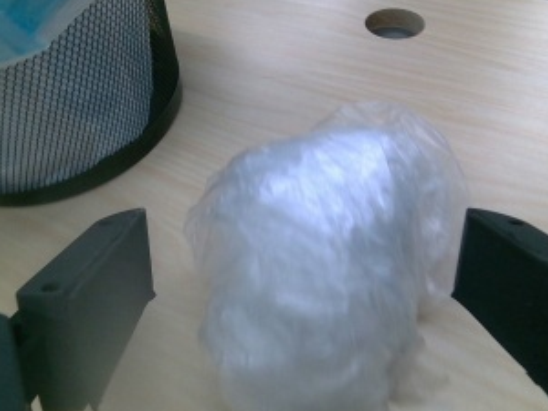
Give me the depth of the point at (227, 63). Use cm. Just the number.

33

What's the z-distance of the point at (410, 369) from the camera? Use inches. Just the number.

7

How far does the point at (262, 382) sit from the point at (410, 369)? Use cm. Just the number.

10

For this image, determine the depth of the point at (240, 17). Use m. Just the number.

0.37

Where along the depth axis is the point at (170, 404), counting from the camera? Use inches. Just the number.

7

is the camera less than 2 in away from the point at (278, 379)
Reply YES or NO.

NO.

